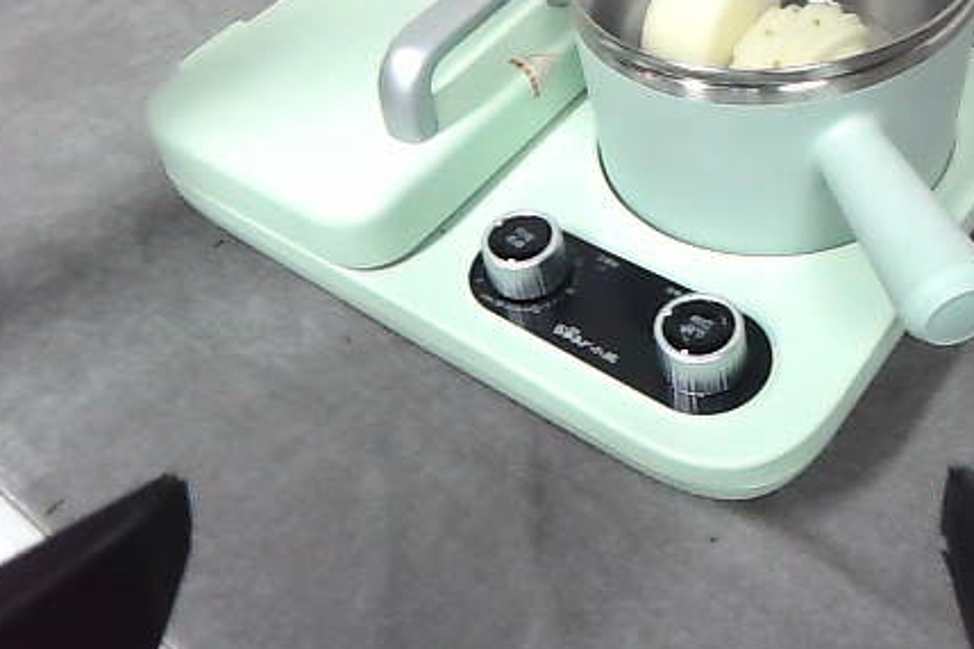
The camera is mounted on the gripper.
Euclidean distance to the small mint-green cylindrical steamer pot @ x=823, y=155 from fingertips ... 10.1 in
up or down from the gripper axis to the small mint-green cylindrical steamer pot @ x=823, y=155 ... down
